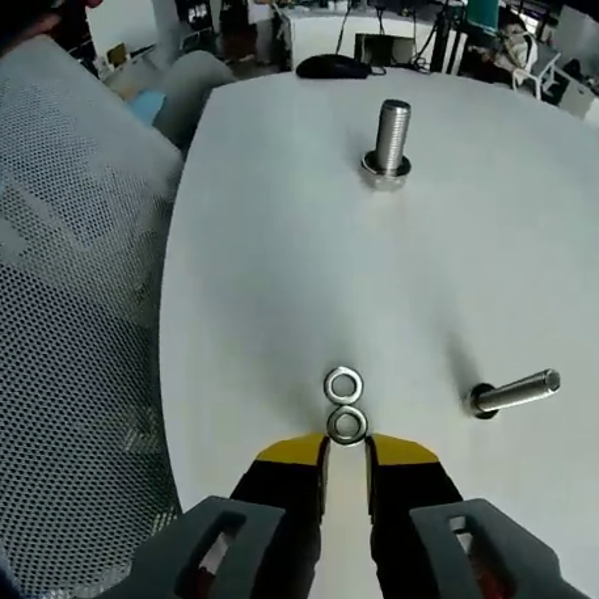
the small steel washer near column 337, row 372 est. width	1.9 centimeters
